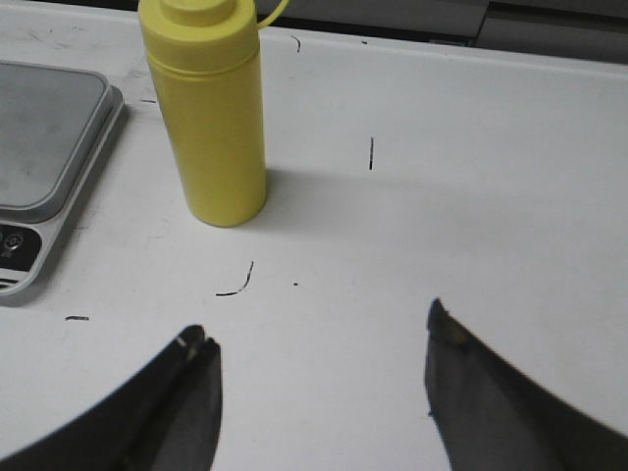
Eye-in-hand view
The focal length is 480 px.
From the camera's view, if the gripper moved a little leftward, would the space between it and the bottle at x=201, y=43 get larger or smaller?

smaller

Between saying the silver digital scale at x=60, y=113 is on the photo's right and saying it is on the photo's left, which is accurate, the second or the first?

the second

